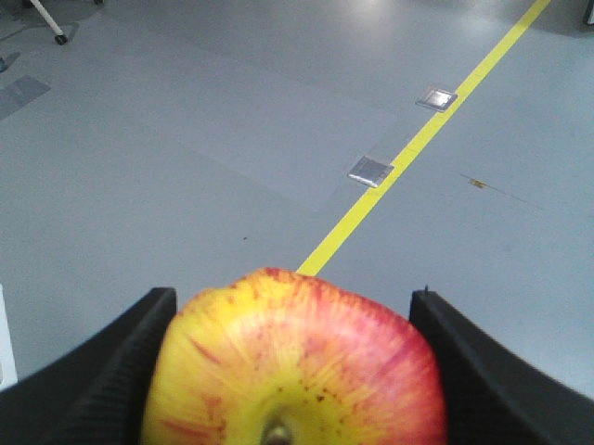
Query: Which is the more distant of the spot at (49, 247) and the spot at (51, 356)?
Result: the spot at (49, 247)
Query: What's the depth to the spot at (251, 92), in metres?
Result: 1.96m
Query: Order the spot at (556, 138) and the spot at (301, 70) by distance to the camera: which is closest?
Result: the spot at (556, 138)
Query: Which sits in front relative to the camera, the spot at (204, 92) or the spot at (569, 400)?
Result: the spot at (569, 400)
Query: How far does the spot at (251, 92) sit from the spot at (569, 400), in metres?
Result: 1.97m
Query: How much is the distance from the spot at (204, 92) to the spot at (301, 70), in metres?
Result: 0.43m
